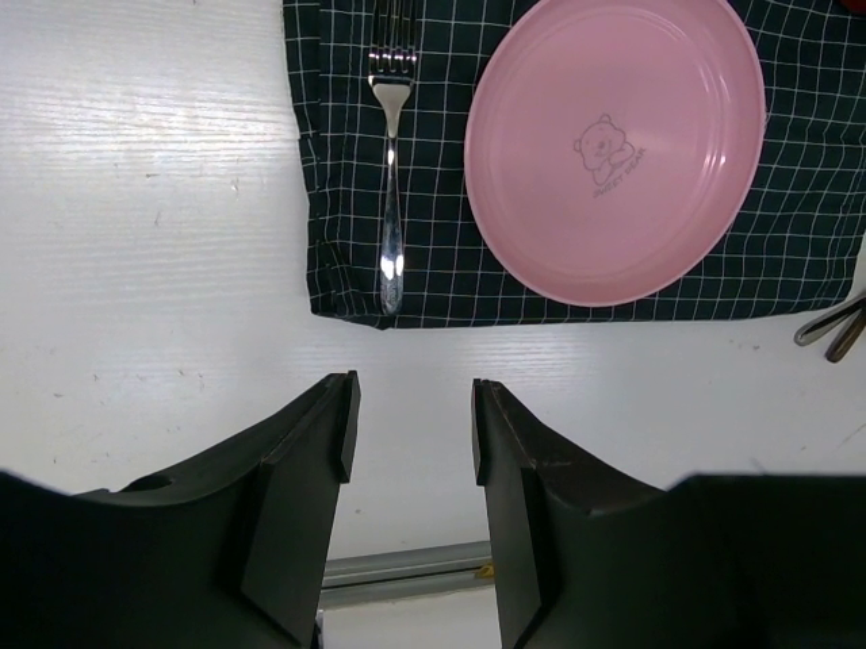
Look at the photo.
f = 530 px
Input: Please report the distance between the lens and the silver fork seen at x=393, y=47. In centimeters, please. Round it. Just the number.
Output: 30
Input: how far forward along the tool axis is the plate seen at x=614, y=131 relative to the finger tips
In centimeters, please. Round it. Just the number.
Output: 23
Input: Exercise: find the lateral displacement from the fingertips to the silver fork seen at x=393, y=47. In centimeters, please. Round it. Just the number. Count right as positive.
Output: -2
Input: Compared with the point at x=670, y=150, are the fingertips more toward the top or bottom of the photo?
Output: bottom
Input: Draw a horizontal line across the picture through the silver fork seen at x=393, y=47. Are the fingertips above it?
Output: no
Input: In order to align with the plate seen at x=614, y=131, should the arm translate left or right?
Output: right
